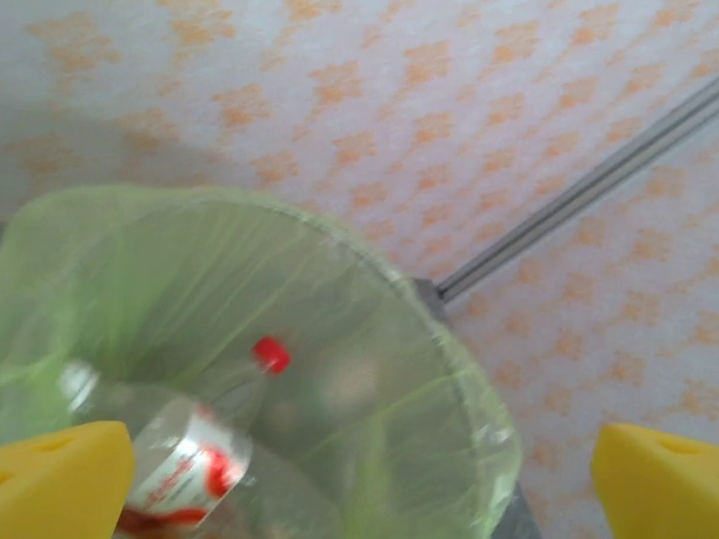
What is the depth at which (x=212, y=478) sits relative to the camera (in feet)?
0.901

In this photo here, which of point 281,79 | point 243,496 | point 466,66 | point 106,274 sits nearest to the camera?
point 106,274

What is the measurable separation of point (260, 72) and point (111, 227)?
25.9 cm

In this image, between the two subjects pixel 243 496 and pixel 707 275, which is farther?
pixel 707 275

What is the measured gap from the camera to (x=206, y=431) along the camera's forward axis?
0.930 ft

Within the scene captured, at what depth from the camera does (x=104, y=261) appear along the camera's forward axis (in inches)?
8.46

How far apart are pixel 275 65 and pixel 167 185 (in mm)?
185

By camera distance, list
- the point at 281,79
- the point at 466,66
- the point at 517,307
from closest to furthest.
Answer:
the point at 281,79, the point at 466,66, the point at 517,307

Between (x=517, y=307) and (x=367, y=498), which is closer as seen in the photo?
(x=367, y=498)

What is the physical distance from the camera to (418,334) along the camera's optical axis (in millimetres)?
337

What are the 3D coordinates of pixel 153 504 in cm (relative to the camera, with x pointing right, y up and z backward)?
(-11.8, -13.5, -26.1)

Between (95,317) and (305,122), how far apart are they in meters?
0.312

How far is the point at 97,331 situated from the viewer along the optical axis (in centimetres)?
25.8

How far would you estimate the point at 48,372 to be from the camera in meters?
0.172

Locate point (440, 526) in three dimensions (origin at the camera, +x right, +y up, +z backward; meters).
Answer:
(0.049, -0.156, -0.278)

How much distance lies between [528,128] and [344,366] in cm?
41.5

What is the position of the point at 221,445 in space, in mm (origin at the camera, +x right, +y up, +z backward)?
(-86, -110, -286)

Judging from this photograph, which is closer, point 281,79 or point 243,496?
point 243,496

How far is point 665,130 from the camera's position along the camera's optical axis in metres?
0.664

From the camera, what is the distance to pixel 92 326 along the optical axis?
0.802ft

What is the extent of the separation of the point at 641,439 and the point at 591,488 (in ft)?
2.486

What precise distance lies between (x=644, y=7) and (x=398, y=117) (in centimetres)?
27.7

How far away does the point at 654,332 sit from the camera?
0.665 meters
